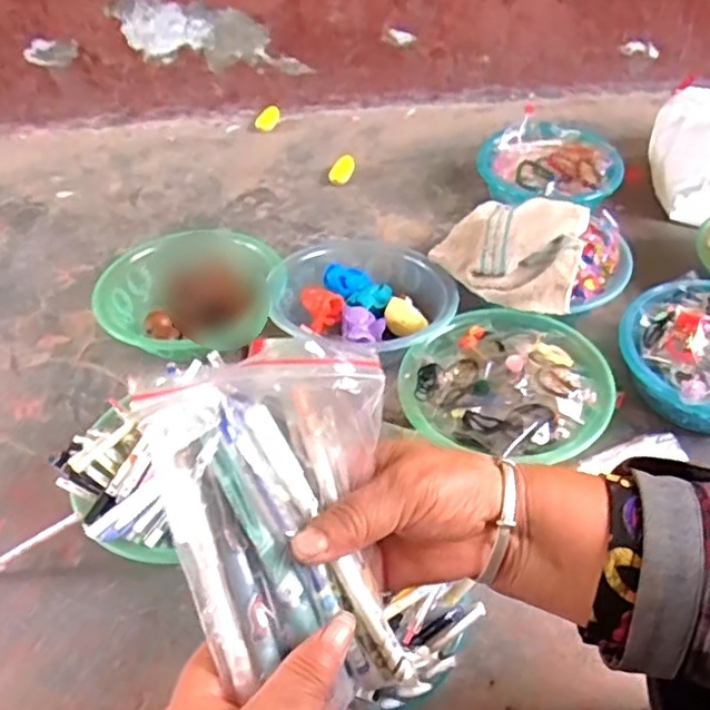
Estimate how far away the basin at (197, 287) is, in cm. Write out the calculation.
Opposite edges: (91, 295), (268, 295)
True span ~ 23.4 cm
Span in pixels = 268 - 91 = 177 px
Focal length ~ 680 px
Depth = focal length * true span / span in pixels = 680 * 23.4 / 177 = 89.9 cm
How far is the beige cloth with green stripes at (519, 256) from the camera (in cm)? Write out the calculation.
Opposite edges: (428, 254), (581, 254)
True span ~ 20.1 cm
Span in pixels = 581 - 428 = 153 px
Depth = focal length * true span / span in pixels = 680 * 20.1 / 153 = 89.3 cm
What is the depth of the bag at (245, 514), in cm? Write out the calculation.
Opposite edges: (269, 341), (376, 689)
True span ~ 15.6 cm
Span in pixels = sqrt((376 - 269)**2 + (689 - 341)**2) = 364 px
Depth = focal length * true span / span in pixels = 680 * 15.6 / 364 = 29.1 cm
